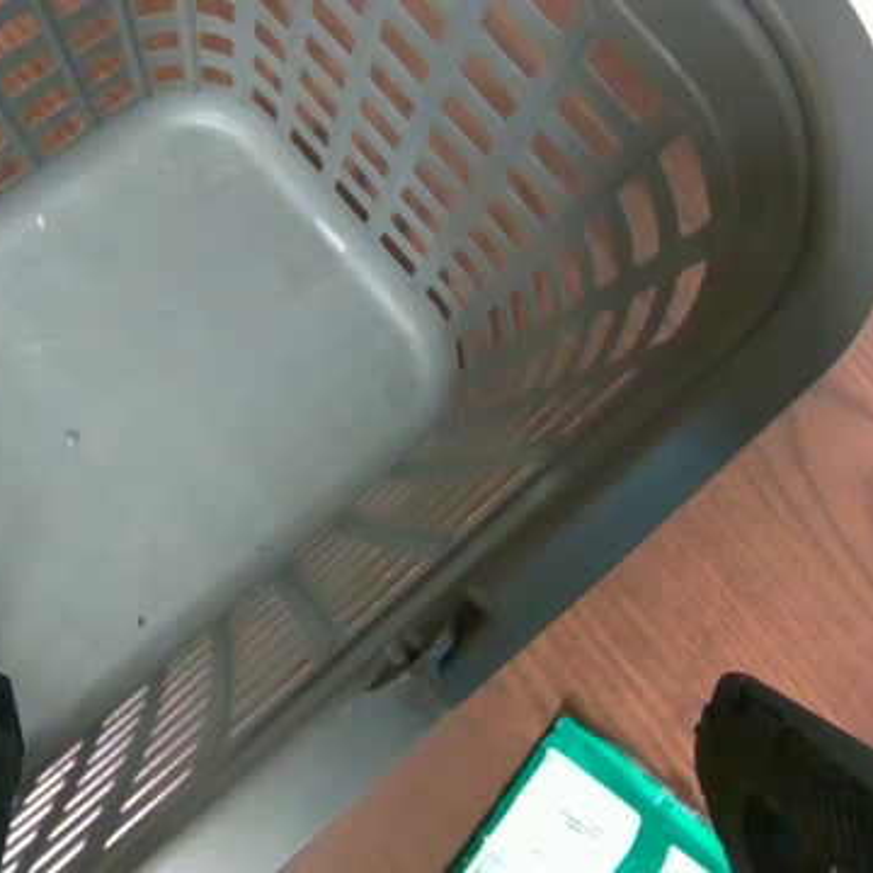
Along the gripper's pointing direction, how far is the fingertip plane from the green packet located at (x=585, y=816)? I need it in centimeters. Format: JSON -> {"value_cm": 20.9}
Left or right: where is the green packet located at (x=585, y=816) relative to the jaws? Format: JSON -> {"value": "right"}
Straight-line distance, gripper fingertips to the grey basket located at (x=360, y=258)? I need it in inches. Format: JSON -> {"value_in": 14.4}
